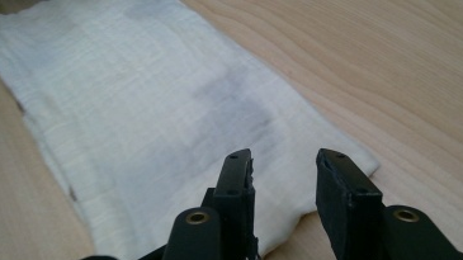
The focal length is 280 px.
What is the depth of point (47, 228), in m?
0.147
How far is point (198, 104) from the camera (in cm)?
18.3
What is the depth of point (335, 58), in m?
0.195
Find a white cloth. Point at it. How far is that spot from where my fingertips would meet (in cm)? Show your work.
Where the fingertips would meet: at (282, 168), depth ~ 11.2 cm
White cloth: at (147, 98), depth ~ 18.8 cm
Forward = object depth - fingertip depth = 18.8 - 11.2 = 7.6 cm
Right of the fingertips ~ -8.6 cm
Down from the fingertips ~ -4.3 cm
Total distance = sqrt(forward**2 + right**2 + down**2) = sqrt(7.6**2 + (-8.6)**2 + (-4.3)**2) = 12.3 cm
